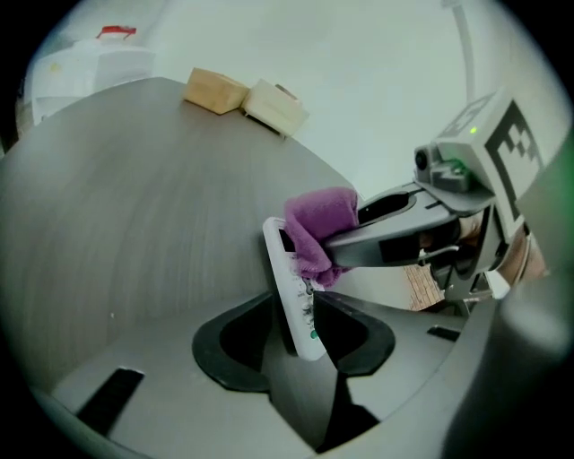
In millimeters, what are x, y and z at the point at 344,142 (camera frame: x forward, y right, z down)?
(638, 304, -463)

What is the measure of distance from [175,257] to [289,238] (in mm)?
95

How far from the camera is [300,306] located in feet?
0.354

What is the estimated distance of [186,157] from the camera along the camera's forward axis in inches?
5.11

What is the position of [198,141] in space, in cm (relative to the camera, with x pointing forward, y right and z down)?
(15.9, -13.5, -12.9)

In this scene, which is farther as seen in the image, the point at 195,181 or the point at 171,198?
the point at 195,181

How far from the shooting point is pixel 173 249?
0.264 feet

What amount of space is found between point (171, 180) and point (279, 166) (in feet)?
0.693

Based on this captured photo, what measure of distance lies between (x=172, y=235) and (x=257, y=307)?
8.3 centimetres

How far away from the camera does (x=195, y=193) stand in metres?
0.116

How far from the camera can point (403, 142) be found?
26.01 inches

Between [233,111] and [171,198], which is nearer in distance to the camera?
[171,198]

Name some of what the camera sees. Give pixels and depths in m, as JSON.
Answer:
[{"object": "white remote control", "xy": [291, 278], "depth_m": 0.107}]

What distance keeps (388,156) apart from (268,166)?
97.3cm

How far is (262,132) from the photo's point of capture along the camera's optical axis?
352 mm

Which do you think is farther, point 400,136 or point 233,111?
point 400,136

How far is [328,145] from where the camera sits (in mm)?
639

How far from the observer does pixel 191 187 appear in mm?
116
